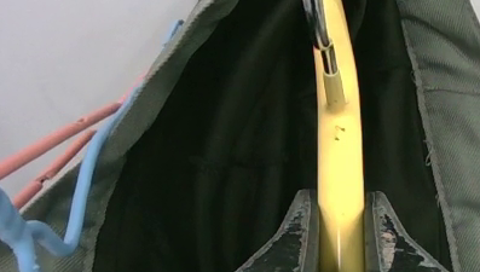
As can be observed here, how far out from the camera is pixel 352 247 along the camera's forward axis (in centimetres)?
9.8

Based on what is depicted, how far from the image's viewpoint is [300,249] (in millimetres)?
99

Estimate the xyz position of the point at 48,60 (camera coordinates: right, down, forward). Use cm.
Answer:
(-13.5, -5.4, 41.5)

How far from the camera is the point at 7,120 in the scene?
459mm

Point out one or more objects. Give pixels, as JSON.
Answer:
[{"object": "skirt", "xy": [474, 136]}, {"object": "yellow wooden hanger", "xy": [341, 124]}]

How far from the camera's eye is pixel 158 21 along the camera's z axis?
1.230 ft

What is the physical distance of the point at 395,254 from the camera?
0.092 m

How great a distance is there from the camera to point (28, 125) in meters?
0.459

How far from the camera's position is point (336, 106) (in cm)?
13.7

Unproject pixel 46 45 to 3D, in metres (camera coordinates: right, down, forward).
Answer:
(-0.134, -0.064, 0.407)

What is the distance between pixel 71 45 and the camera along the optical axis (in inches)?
15.86
